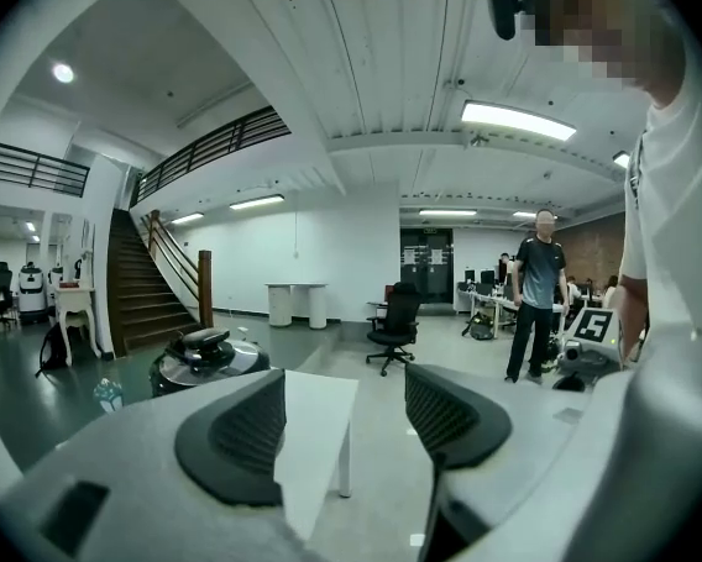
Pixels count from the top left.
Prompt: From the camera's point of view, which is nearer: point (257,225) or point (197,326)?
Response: point (197,326)

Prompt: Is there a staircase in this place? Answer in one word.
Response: Yes

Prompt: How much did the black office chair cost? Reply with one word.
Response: Unknown

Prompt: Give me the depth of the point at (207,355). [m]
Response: 0.28 m

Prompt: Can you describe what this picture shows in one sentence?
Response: A wide-angle view past two dark gripper fingers shows a bright, open office with a staircase on the left, a black swivel chair in the middle, and people and desks on the right.

